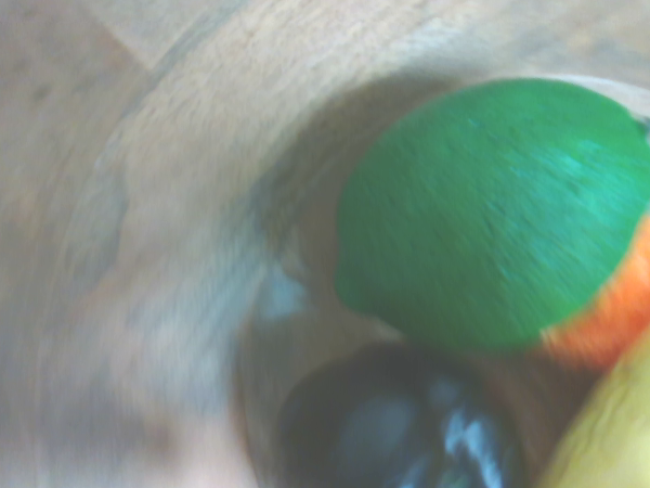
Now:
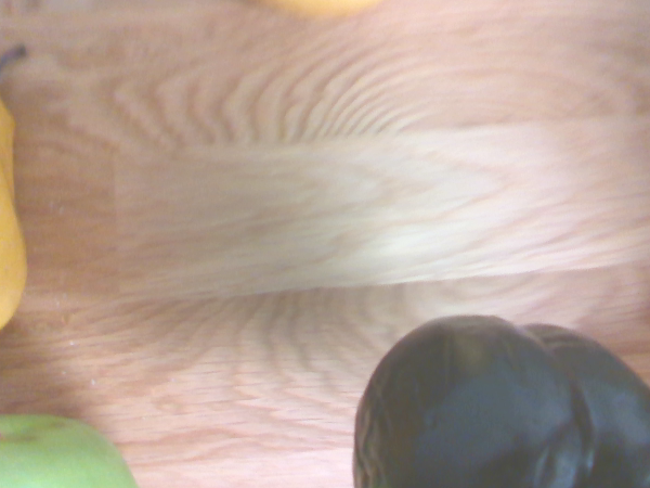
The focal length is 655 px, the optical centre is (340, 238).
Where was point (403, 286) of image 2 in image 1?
out of view
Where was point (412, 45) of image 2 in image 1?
out of view
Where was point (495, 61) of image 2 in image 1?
out of view
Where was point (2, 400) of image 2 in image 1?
out of view
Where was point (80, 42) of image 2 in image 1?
out of view
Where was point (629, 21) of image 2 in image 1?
out of view
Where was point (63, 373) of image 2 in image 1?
out of view
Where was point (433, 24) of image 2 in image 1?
out of view
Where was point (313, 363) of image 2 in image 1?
out of view
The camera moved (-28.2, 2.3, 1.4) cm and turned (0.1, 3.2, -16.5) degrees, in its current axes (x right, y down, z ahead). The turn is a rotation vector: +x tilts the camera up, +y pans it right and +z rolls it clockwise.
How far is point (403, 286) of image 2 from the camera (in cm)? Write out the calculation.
Match in image 1: out of view, so can't triangulate
Depth ≈ 21.6 cm
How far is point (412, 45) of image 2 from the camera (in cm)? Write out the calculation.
Match in image 1: out of view, so can't triangulate
Depth ≈ 22.2 cm
